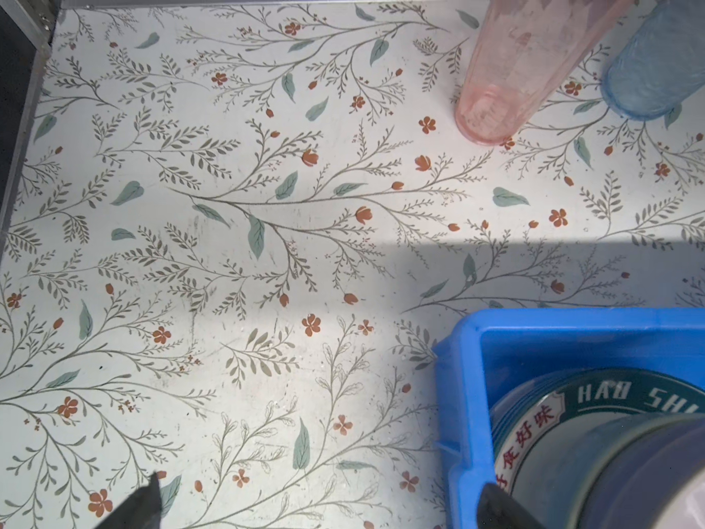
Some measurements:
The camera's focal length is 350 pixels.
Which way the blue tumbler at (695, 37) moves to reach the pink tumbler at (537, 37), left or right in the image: left.
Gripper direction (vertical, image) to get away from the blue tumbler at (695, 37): down.
